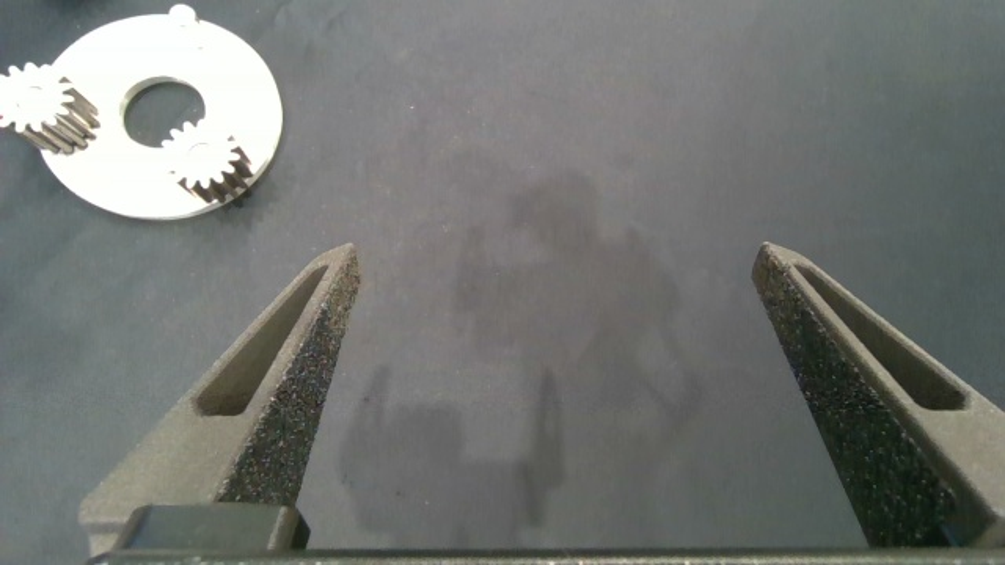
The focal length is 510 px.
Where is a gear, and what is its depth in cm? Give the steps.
Pixel: (47, 112)
Endpoints: (28, 140), (64, 77)
Size in pixels = √((64 − 28)² + (140 − 77)²) = 73 px
Physical size ≈ 4.1 cm
Depth = focal length × physical size / size in pixels = 510 × 4.1 / 73 = 28.6 cm
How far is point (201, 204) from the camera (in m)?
0.307
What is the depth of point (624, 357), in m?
0.334
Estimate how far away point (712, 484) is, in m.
0.325
